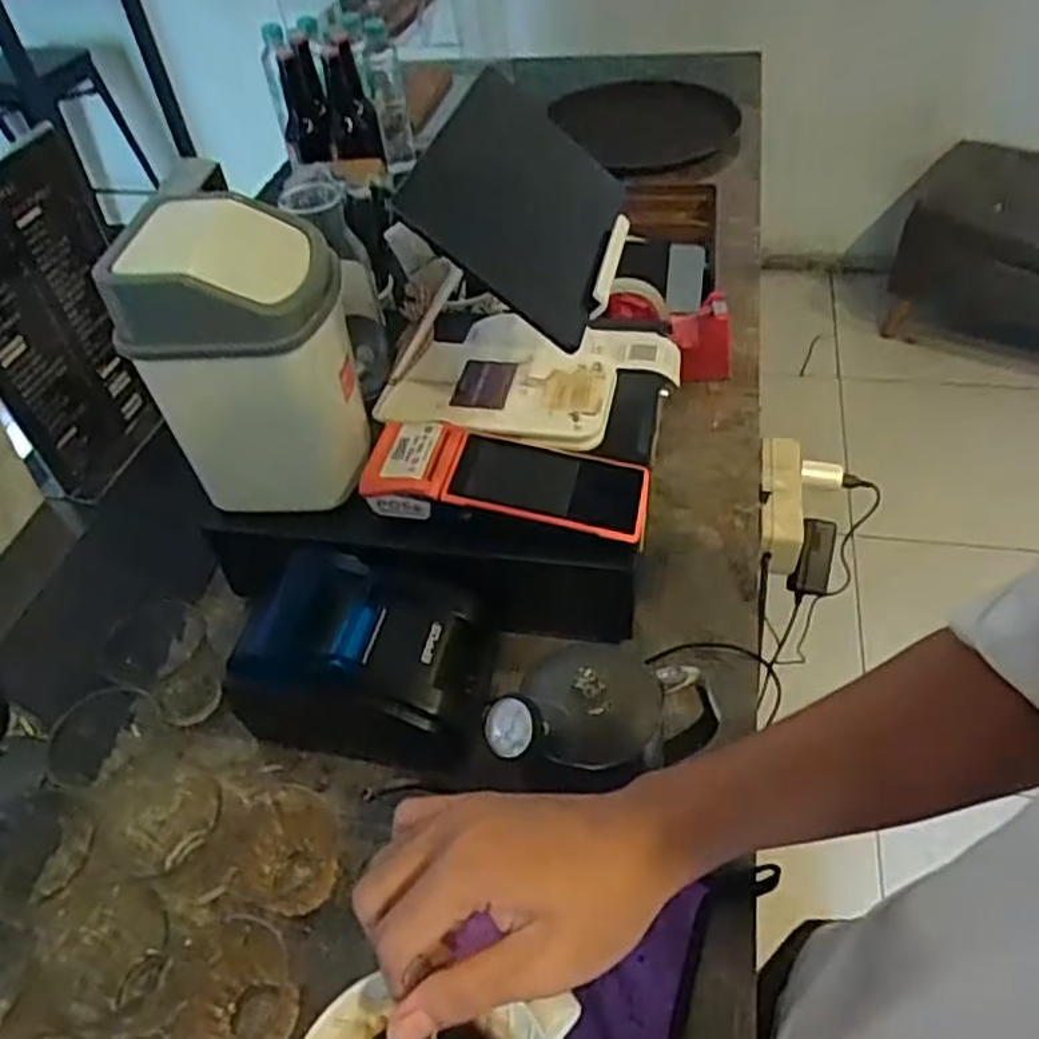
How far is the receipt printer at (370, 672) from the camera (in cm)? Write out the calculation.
Edge pixels: (228, 658), (473, 705)
Actual span ≈ 19.1 cm
Span in pixels = √((473 - 228)² + (705 - 658)²) = 249 px
Focal length ≈ 830 px
Depth = focal length × actual span / span in pixels = 830 × 19.1 / 249 = 63.7 cm
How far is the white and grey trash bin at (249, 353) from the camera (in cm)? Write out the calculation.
Edge pixels: (231, 192), (231, 512)
Actual span ≈ 24.2 cm
Span in pixels = 512 - 192 = 320 px
Depth = focal length × actual span / span in pixels = 830 × 24.2 / 320 = 62.8 cm
